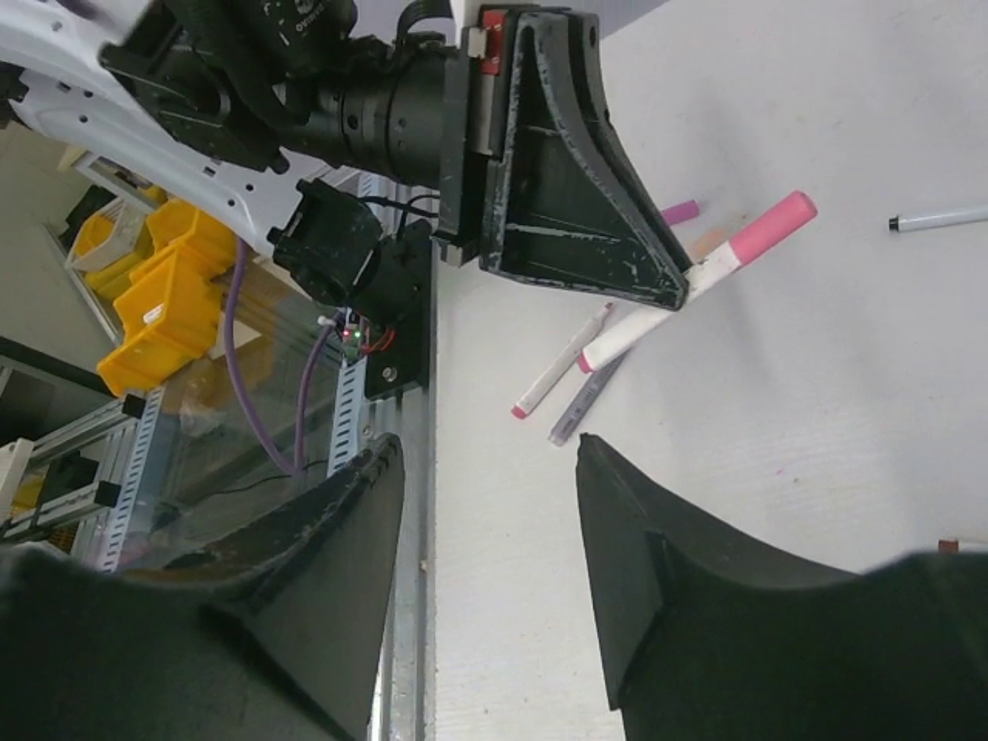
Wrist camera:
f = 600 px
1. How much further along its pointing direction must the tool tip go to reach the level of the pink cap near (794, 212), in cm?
9.9 centimeters more.
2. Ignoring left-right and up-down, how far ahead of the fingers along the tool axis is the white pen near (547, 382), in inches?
7.9 inches or so.
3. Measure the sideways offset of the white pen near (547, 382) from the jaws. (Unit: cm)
Just about 3.9 centimeters to the right.
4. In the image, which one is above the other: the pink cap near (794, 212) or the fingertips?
The pink cap near (794, 212) appears above the fingertips in the image.
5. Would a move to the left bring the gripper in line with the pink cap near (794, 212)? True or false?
false
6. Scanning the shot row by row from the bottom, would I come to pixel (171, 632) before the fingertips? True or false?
True.
